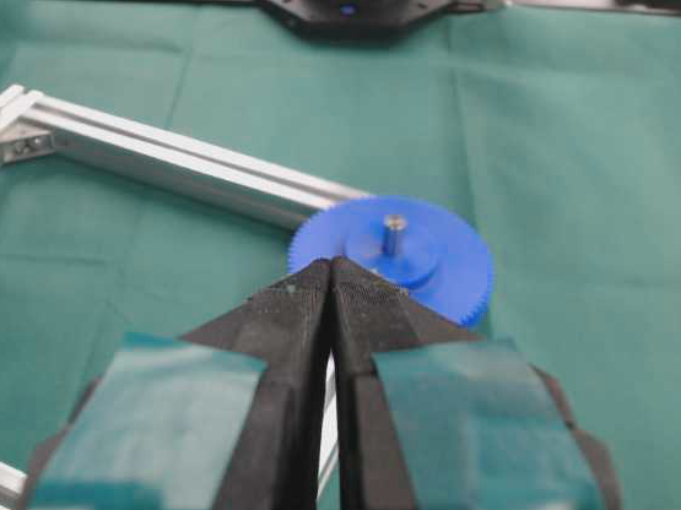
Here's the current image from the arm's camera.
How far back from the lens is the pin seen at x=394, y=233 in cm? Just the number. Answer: 38.7
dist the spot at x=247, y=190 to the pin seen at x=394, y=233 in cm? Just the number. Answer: 15.4
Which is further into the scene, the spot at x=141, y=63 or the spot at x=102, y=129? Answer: spot at x=141, y=63
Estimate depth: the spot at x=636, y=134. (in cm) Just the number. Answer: 60.8
